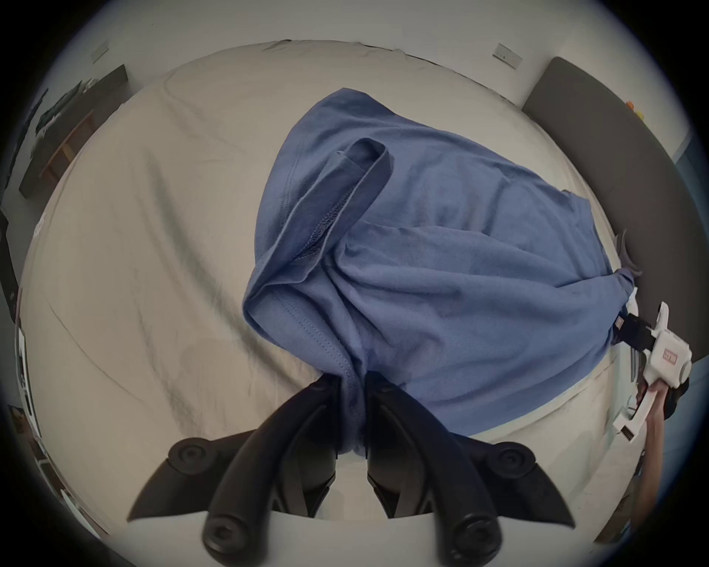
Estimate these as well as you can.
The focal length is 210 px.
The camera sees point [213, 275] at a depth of 11.5 cm.
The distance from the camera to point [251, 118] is 17.8 cm.
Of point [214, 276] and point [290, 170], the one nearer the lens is point [214, 276].
